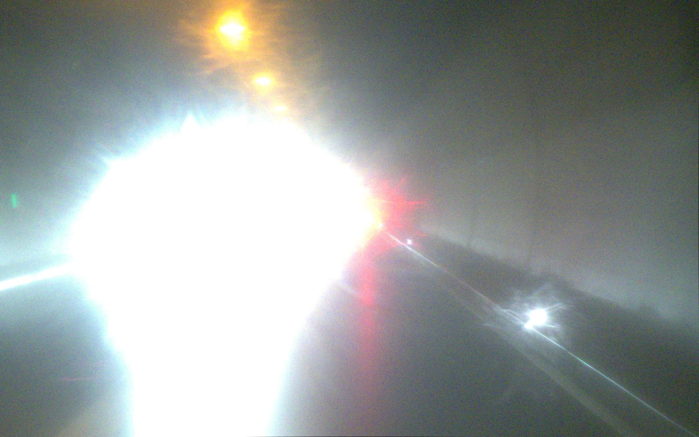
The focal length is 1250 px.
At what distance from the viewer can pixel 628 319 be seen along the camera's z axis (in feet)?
46.8

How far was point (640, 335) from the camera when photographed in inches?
491

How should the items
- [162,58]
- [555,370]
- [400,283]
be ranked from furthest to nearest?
[162,58]
[400,283]
[555,370]

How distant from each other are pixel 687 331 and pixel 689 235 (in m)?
1.01

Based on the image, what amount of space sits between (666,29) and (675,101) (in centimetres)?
79

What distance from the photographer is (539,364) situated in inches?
456

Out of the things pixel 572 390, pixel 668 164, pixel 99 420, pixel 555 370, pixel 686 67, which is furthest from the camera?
pixel 668 164

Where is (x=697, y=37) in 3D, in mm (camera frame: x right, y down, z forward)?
(3465, -1731, 12330)

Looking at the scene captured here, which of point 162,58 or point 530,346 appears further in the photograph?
point 162,58

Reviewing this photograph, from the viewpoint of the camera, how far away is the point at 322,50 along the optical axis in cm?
3078

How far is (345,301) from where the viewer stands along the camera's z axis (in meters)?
29.1

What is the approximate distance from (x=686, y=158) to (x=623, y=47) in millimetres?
2895

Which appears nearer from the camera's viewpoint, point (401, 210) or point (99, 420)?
point (99, 420)

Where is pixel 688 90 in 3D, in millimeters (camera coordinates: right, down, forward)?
(3569, -1278, 13035)

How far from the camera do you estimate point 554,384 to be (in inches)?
411

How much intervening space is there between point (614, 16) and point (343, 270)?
1455 cm

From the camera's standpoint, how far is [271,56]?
3018 centimetres

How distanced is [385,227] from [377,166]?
56.1 inches

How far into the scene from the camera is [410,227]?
29172 millimetres

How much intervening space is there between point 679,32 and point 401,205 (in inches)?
649

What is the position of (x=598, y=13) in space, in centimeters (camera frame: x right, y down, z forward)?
(326, -259, 1621)

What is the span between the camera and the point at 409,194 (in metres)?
29.1

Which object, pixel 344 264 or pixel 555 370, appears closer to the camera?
pixel 555 370
